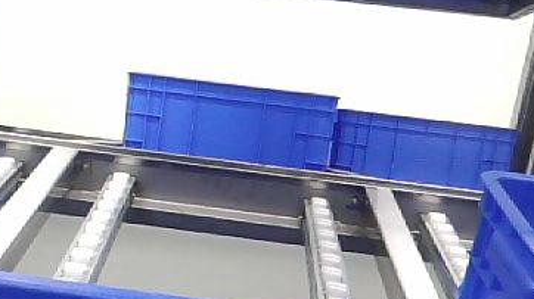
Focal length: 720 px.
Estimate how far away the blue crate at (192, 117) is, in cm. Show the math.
True span ≈ 36.5 cm
Opposite edges: (127, 109), (331, 134)
Span in pixels = √((331 − 127)² + (134 − 109)²) = 206 px
Distance = focal length × true span / span in pixels = 720 × 36.5 / 206 = 127.6 cm
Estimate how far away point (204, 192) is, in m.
1.022
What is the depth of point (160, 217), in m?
1.019
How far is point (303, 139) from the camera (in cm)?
128.5
